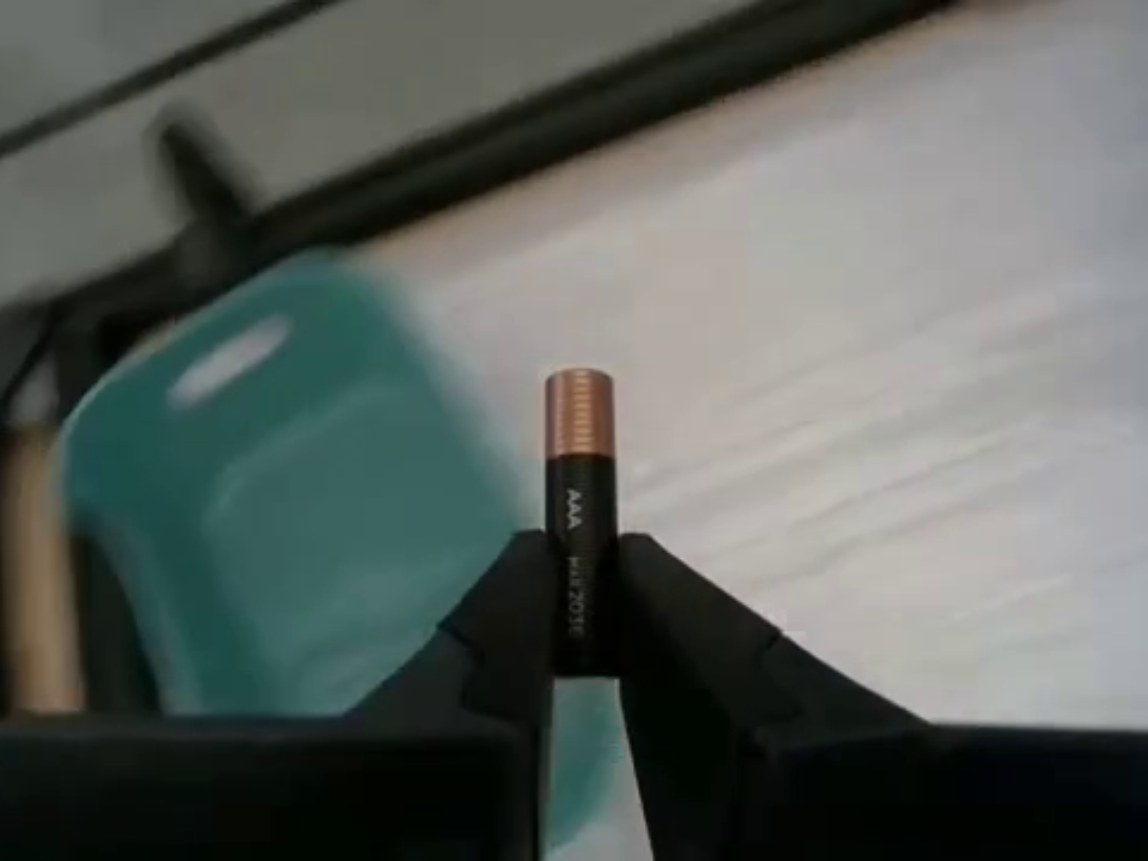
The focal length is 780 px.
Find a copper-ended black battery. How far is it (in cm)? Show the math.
Pixel: (579, 391)
Edge pixels: (581, 369), (581, 675)
Span in the image = 675 - 369 = 306 px
Real span ≈ 4.3 cm
Depth = focal length × real span / span in the image = 780 × 4.3 / 306 = 11.0 cm
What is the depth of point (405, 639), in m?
0.227
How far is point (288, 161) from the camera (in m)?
1.422
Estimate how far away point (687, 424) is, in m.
0.233
